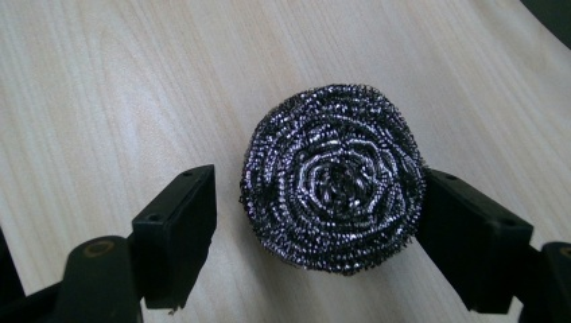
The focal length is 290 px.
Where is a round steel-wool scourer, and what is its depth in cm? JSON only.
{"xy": [334, 186], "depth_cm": 8.5}
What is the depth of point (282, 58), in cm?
12.5
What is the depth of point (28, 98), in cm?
12.4
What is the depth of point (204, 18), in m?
0.127
